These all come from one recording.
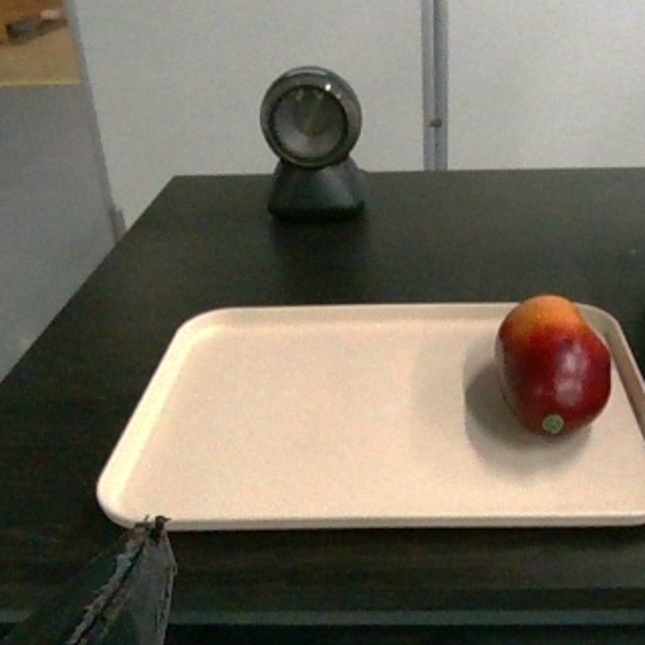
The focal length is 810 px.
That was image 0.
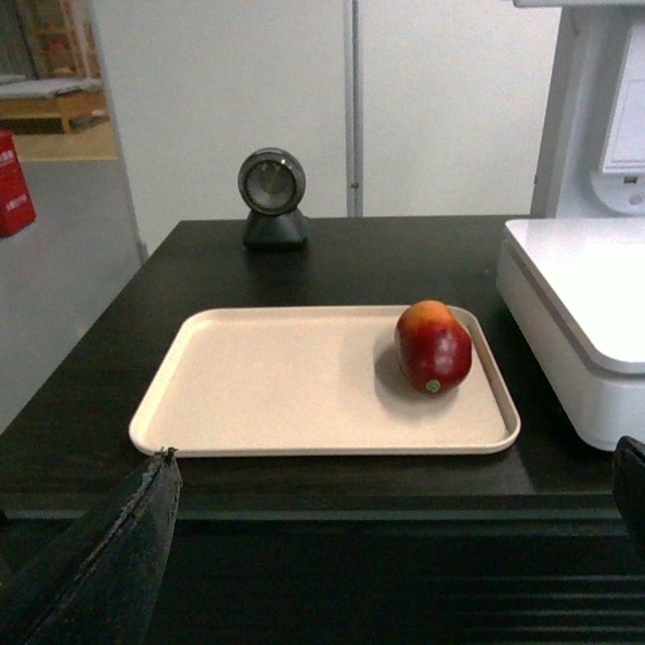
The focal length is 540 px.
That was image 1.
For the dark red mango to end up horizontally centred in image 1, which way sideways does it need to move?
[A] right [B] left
[B]
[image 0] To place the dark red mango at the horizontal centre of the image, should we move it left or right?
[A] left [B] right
[A]
